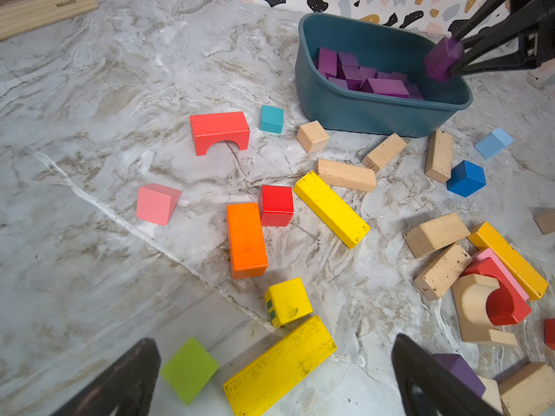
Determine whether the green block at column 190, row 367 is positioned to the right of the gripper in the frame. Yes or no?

No.

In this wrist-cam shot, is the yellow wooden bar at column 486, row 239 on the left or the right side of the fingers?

Right.

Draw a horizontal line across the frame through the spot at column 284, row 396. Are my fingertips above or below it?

Above.

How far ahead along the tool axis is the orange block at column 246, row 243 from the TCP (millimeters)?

Around 101 millimeters.

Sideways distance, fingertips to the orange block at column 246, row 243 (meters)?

Left by 0.025 meters.

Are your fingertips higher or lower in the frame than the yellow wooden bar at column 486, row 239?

Lower.

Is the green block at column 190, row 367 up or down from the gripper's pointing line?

Down.

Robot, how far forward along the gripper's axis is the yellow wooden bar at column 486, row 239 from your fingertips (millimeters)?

Around 174 millimeters.

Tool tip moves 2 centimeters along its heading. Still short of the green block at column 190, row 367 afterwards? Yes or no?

Yes.

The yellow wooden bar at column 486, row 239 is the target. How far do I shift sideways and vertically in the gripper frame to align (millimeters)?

Right by 251 millimeters; down by 63 millimeters.

